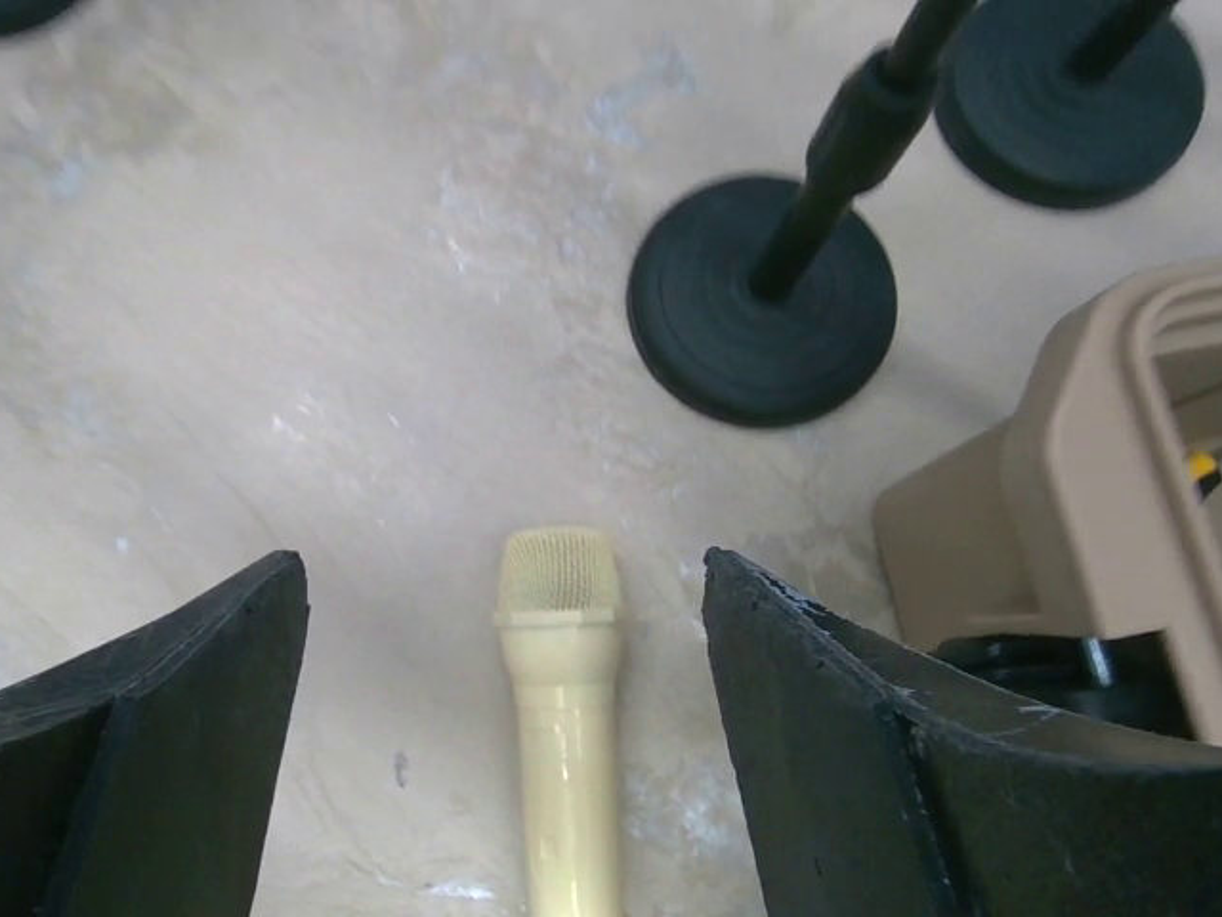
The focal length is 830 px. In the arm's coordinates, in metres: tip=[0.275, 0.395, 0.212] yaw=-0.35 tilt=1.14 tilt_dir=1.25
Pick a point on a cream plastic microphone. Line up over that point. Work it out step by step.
Cream plastic microphone: pixel (566, 726)
Going straight down, the gripper lands at: (526, 681)
Gap right in the image: about 0.014 m
Gap up in the image: about -0.015 m
Image right, in the arm's axes = (cos(yaw), sin(yaw)) = (cos(-0.35), sin(-0.35)) = (0.939, -0.343)
Image up, in the arm's axes = (-sin(yaw), cos(yaw)) = (0.343, 0.939)
Move = gap right * image right + gap up * image up = 0.014 * (0.939, -0.343) + (-0.015) * (0.343, 0.939) = (0.008, -0.019) m
Target = tip + move = (0.275, 0.395) + (0.008, -0.019) = (0.283, 0.376) m
Length of the move = sqrt(0.008^2 + (-0.019)^2) = 0.021 m
Already lined up (within 0.02 m)? 0.021 >= 0.02, so no
